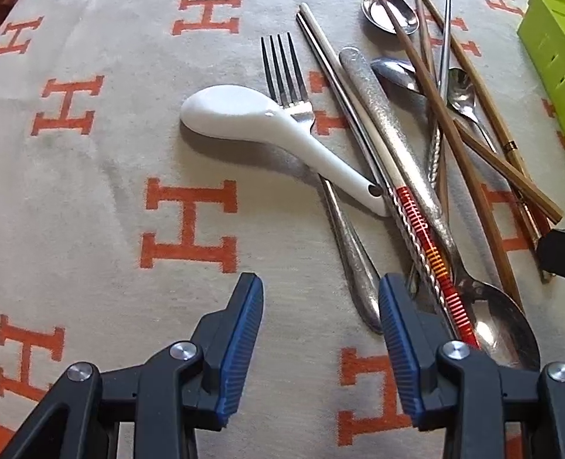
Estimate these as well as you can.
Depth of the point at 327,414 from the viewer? roughly 5.6 inches
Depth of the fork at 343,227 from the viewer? roughly 6.5 inches
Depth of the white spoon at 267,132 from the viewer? roughly 6.4 inches
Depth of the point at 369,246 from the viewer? roughly 6.5 inches
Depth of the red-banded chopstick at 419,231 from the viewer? roughly 6.2 inches
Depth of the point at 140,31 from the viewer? roughly 8.1 inches
